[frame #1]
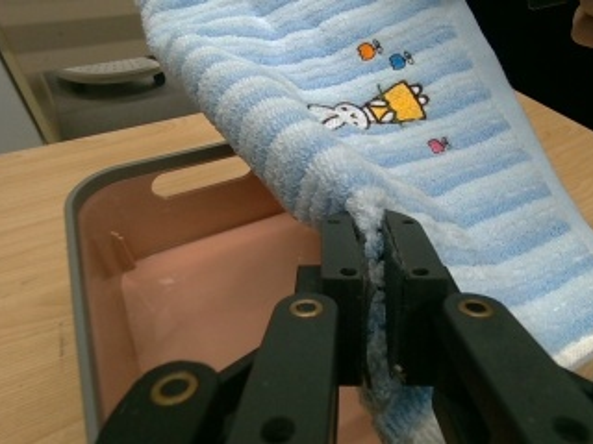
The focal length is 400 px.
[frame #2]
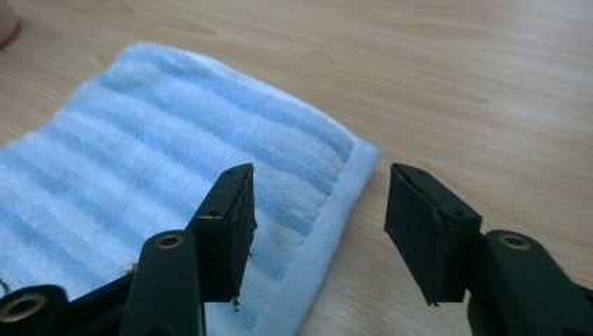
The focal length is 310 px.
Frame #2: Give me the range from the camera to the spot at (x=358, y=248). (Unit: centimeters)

12.5 cm

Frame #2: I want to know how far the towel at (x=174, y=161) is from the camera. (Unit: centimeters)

12.9 cm

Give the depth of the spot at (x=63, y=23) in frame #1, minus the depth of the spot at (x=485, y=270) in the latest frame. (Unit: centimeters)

112.3 cm

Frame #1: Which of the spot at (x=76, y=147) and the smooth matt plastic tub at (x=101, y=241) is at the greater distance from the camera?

the spot at (x=76, y=147)

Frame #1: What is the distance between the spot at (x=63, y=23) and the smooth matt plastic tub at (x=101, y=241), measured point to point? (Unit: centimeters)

117.5 cm

